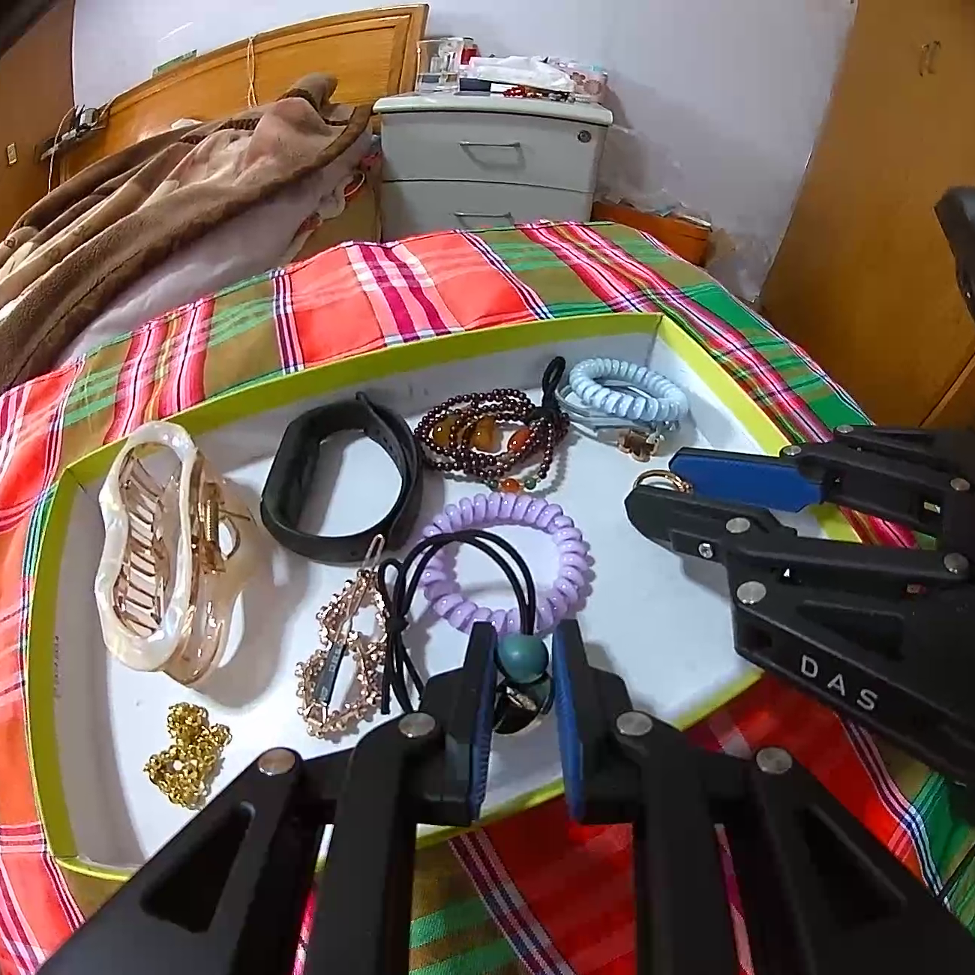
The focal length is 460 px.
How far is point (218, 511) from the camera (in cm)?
12.6
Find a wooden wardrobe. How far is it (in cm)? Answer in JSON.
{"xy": [851, 252], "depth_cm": 72.7}
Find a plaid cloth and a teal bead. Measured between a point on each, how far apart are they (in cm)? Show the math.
Plaid cloth: at (535, 892), depth ≈ 9.6 cm
Teal bead: at (522, 655), depth ≈ 10.7 cm
Offset across the image ≈ 7.0 cm
Depth offset = 10.7 − 9.6 = 1.1 cm
Total distance = √(offset across the image² + depth offset²) = √(7.0² + 1.1²) = 7.1 cm
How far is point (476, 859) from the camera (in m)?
0.10
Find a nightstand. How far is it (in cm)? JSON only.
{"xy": [463, 160], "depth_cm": 61.7}
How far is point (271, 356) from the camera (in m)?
0.19
